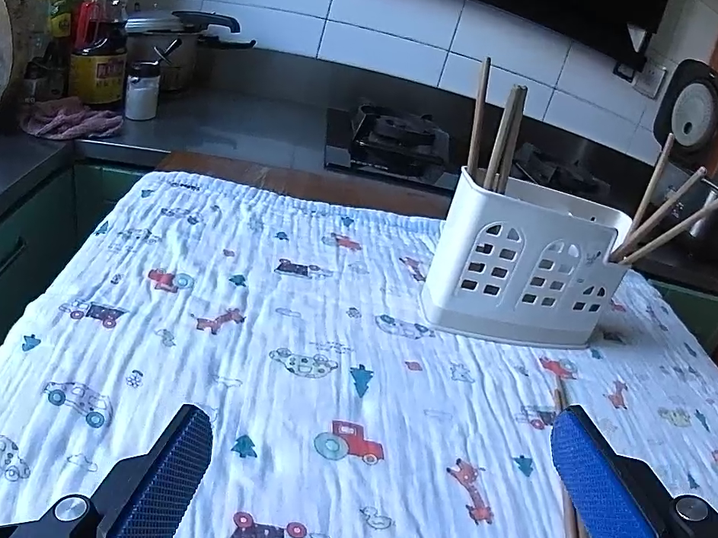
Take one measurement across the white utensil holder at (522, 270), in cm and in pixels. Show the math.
Actual span ≈ 15.9 cm
Opposite edges: (505, 341), (551, 189)
Apparent span = √((551 - 505)² + (341 - 189)²) = 159 px
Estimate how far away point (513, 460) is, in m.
0.32
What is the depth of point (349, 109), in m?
1.17
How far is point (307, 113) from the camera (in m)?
1.06
